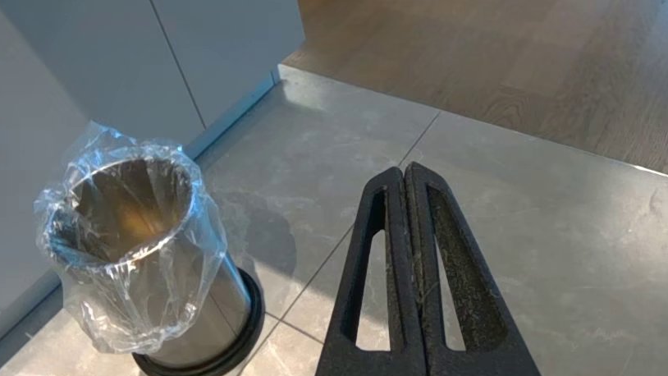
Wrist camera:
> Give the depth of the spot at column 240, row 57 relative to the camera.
It's about 110.1 centimetres away.
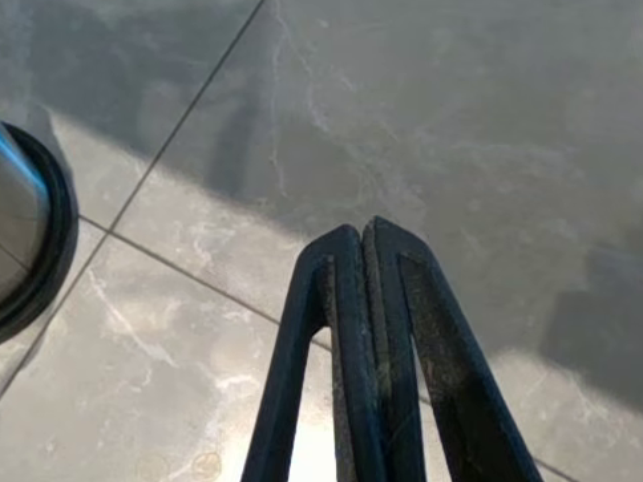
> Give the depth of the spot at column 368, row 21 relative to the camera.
It's about 82.0 centimetres away.
